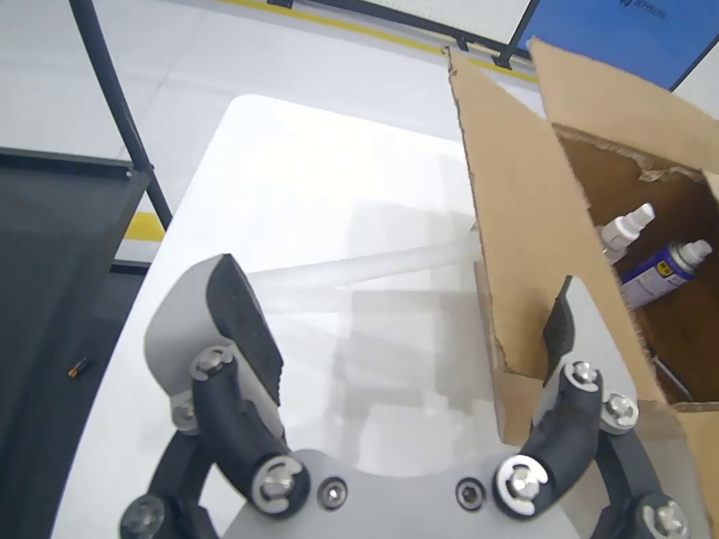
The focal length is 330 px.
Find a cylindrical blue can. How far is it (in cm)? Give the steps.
Location: (659, 270)
Edge pixels: (655, 253), (676, 288)
Apparent size = sqrt((676 - 655)**2 + (288 - 253)**2) = 41 px
Physical size ~ 4.3 cm
Distance from the camera = focal length * physical size / apparent size = 330 * 4.3 / 41 = 34.6 cm
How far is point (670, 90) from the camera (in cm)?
254.3
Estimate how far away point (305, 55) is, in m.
1.67
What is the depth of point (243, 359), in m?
0.08
